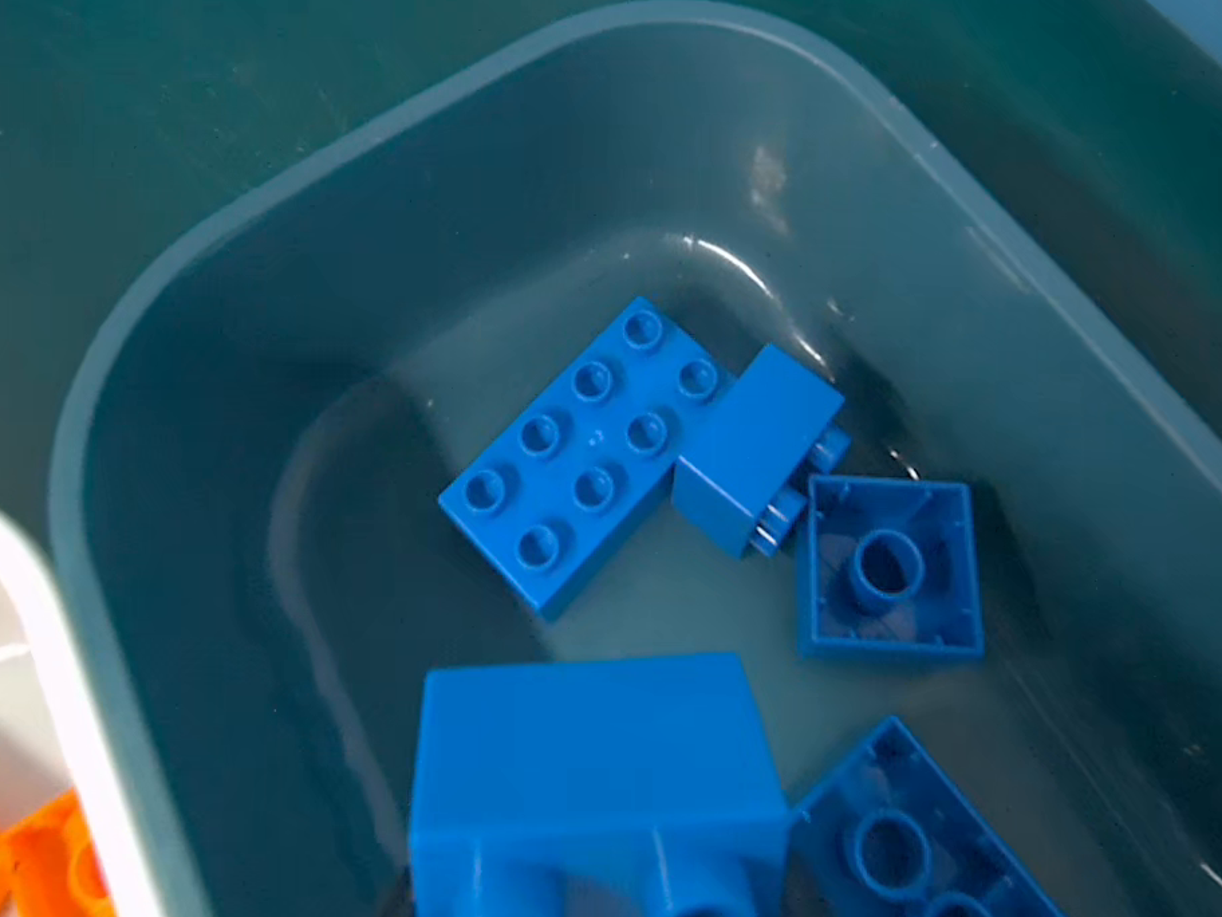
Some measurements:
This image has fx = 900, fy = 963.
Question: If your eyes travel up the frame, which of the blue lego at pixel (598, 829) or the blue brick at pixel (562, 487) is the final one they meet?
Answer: the blue brick

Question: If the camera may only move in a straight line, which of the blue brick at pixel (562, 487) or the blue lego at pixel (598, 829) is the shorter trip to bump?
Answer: the blue lego

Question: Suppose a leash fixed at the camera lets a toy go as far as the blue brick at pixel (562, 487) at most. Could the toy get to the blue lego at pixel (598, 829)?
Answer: yes

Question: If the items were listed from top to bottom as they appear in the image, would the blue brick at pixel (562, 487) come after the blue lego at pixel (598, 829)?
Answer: no

